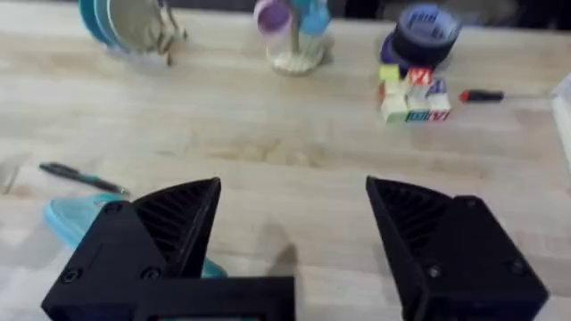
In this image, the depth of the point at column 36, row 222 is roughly 44.6 cm.
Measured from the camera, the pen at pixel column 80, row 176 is 47.0 cm away.
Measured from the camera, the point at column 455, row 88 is 53.2 cm away.
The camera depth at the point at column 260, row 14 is 47.4 cm.
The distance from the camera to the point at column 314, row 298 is 39.3 cm.
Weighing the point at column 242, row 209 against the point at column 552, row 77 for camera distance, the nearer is the point at column 242, row 209.
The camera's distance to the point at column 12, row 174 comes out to 48.1 cm.
